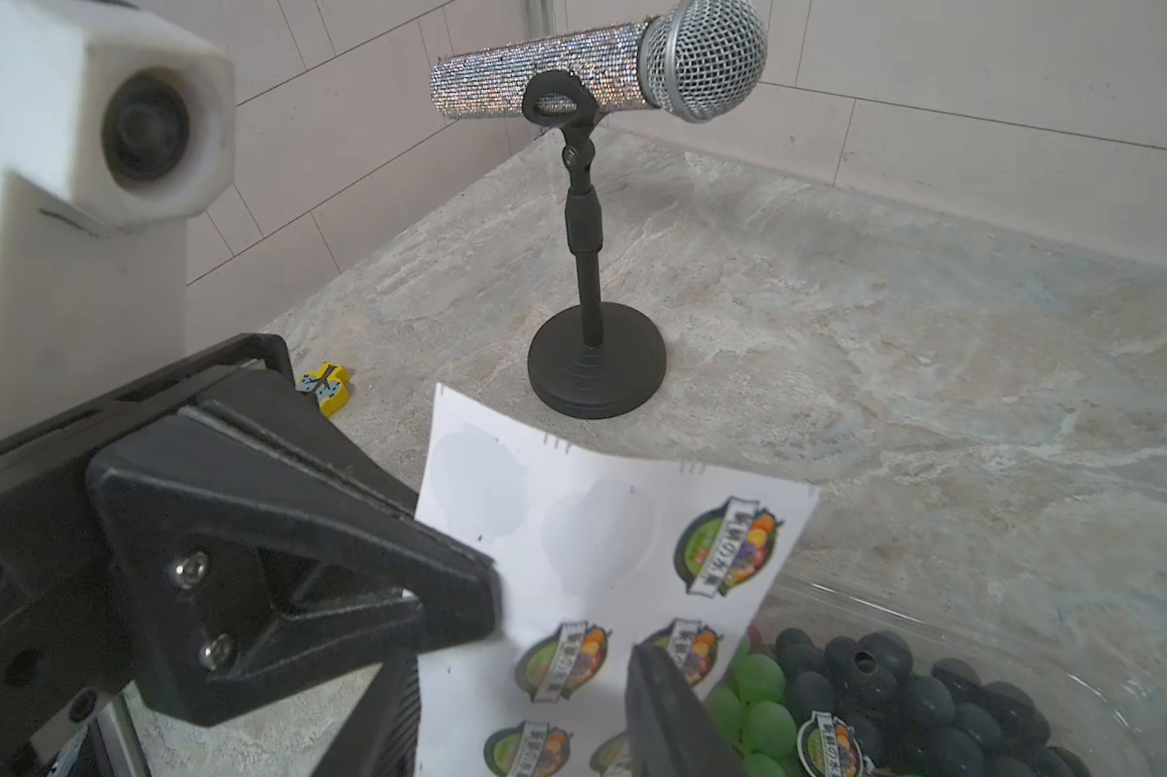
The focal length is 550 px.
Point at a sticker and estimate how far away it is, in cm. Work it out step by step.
Location: (558, 666)
Endpoints: (545, 638), (585, 684)
Apparent size = √((585 - 545)² + (684 - 638)²) = 61 px
Real size ≈ 1.3 cm
Depth = focal length × real size / apparent size = 550 × 1.3 / 61 = 11.7 cm
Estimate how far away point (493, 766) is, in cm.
12.4
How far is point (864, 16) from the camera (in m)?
0.488
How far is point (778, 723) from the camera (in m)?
0.227
